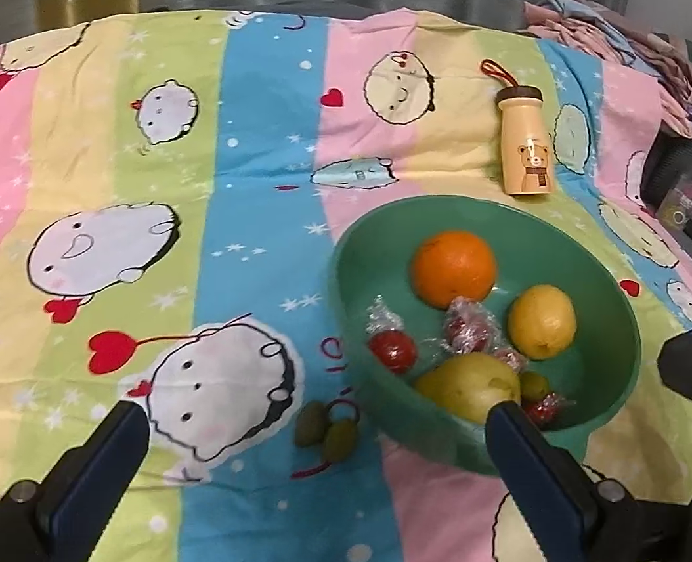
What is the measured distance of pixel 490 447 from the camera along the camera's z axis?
0.10m

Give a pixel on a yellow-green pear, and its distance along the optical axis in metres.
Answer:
[465,387], 0.203 metres

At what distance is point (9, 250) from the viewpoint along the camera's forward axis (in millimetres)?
317

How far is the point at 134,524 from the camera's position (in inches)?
6.66

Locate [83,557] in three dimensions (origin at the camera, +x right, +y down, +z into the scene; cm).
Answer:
(-5.5, 5.9, 5.7)

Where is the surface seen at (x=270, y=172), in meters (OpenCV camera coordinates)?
(-0.089, -0.131, 0.467)

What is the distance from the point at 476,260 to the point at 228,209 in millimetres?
252

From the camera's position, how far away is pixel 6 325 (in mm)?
250

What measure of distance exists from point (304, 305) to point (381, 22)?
1.176 ft

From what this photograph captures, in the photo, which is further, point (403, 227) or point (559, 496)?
point (403, 227)

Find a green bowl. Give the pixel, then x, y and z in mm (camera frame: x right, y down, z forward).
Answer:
(373, 262), at (20, -13, 282)

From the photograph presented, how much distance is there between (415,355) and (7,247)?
1.388 ft

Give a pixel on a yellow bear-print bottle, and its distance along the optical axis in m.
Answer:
[524,144], 0.439 m

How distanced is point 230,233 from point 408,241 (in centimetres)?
17.1

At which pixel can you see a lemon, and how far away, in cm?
(542, 321), 25.8 cm

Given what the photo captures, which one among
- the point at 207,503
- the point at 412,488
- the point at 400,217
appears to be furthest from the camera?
the point at 400,217

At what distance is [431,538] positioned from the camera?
18.3cm

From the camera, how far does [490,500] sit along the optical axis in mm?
200

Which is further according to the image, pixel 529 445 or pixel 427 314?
pixel 427 314

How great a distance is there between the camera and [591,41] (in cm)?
51.5

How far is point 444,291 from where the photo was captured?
0.29 metres
